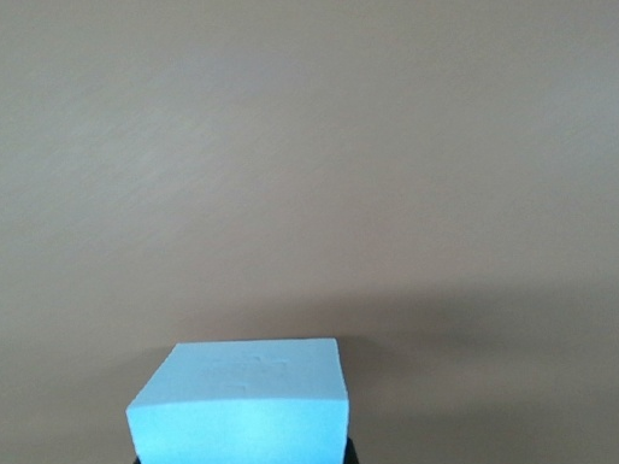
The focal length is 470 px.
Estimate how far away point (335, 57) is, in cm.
19.3
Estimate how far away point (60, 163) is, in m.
0.201
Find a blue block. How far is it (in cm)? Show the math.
Location: (240, 422)
Endpoints: (143, 463), (342, 457)
Span in the image = √((342 − 143)² + (463 − 457)²) = 199 px
True span ≈ 5.7 cm
Distance = focal length × true span ÷ span in the image = 470 × 5.7 ÷ 199 = 13.5 cm
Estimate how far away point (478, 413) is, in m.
0.208
